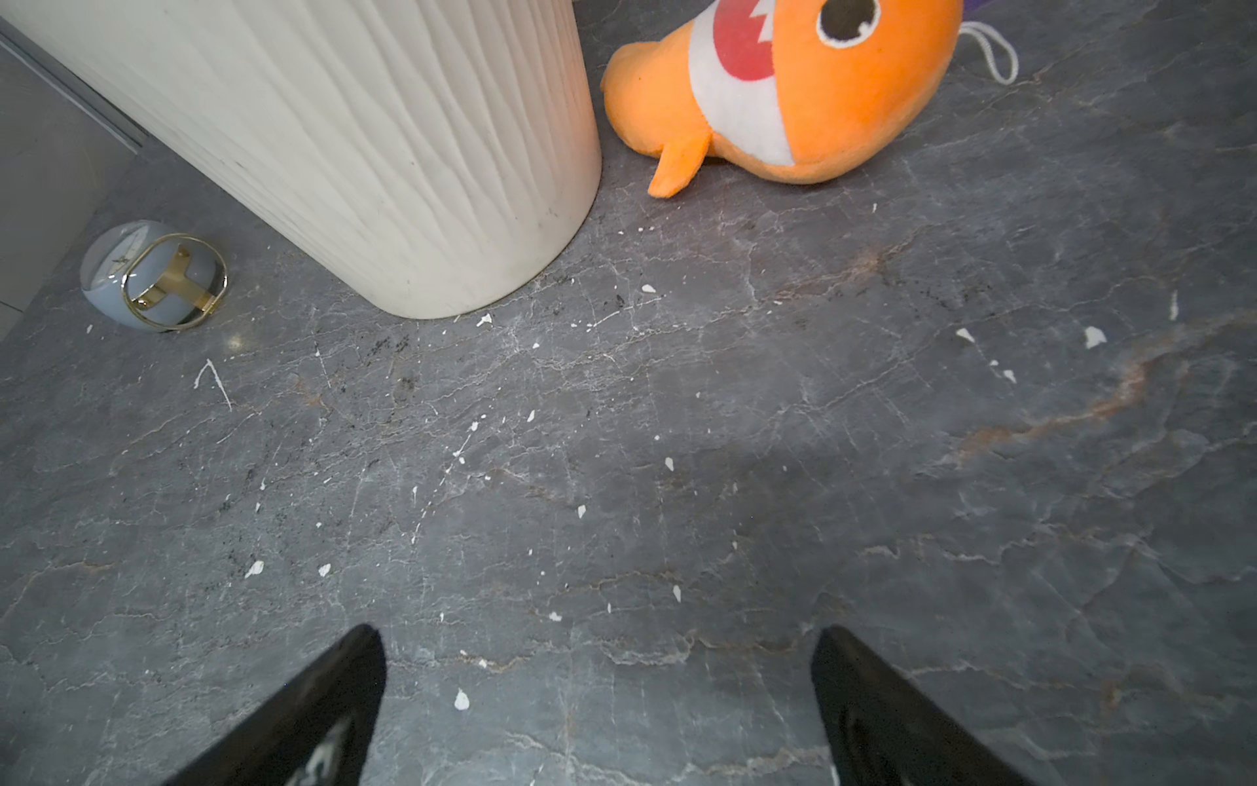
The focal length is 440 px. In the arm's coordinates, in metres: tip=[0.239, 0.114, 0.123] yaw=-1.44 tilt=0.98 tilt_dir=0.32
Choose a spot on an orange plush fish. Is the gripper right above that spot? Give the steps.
Orange plush fish: pixel (783, 90)
Going straight down, the gripper lands at: (666, 641)
Offset right in the picture ≈ 0.082 m
Offset up in the picture ≈ 0.213 m
Picture right, in the arm's axes = (cos(yaw), sin(yaw)) = (cos(-1.44), sin(-1.44)) = (0.130, -0.991)
Picture up, in the arm's axes = (-sin(yaw), cos(yaw)) = (0.991, 0.130)
Move = offset right × picture right + offset up × picture up = 0.082 × (0.130, -0.991) + 0.213 × (0.991, 0.130) = (0.222, -0.054) m
New position = tip + move = (0.239, 0.114) + (0.222, -0.054) = (0.461, 0.060) m
Length of the move = √(0.222² + (-0.054)²) = 0.228 m
Lined up (within 0.02 m)? 0.228 ≥ 0.02, so no
